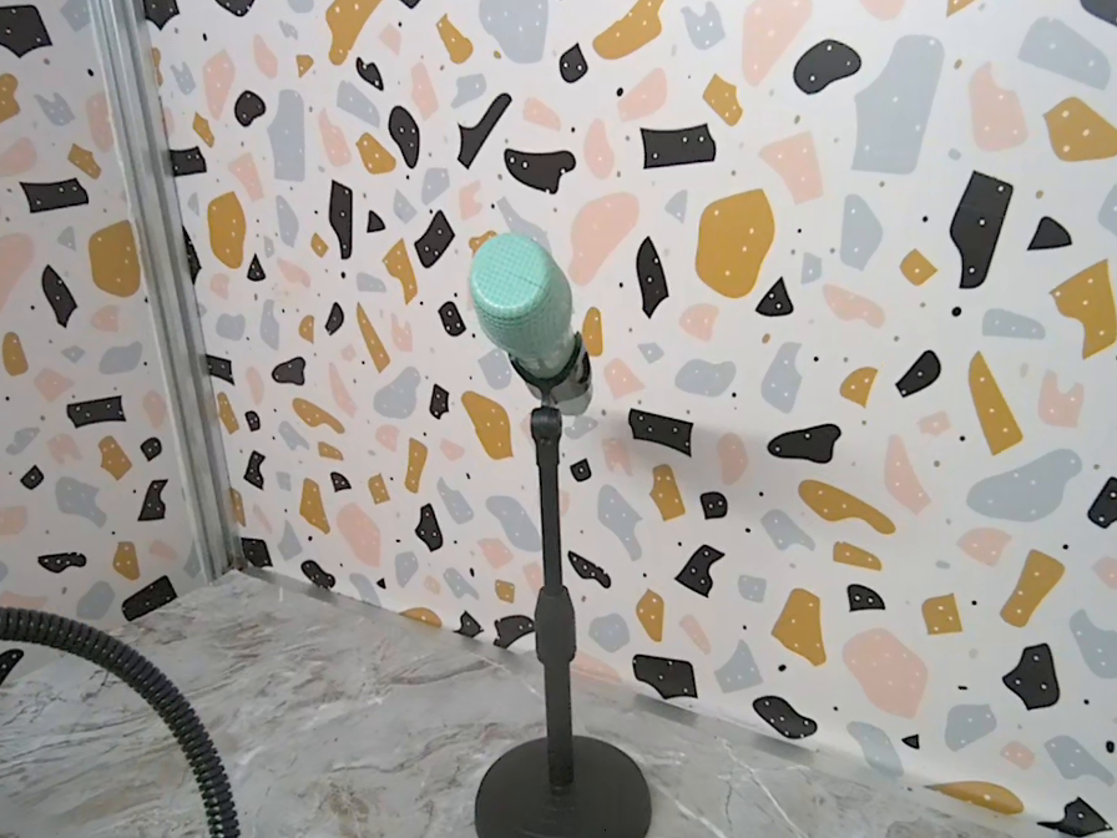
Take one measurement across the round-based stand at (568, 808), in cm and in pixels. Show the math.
Real size ≈ 11.1 cm
Edge pixels: (476, 808), (650, 808)
Size in the image = 650 - 476 = 174 px
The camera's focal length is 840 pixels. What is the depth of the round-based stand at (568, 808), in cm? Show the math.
Depth = focal length * real size / size in the image = 840 * 11.1 / 174 = 53.6 cm
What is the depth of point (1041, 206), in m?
0.465
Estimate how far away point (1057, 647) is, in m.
0.527
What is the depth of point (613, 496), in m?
0.668
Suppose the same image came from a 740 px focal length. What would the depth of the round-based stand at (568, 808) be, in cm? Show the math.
Depth = focal length * real size / size in the image = 740 * 11.1 / 174 = 47.2 cm
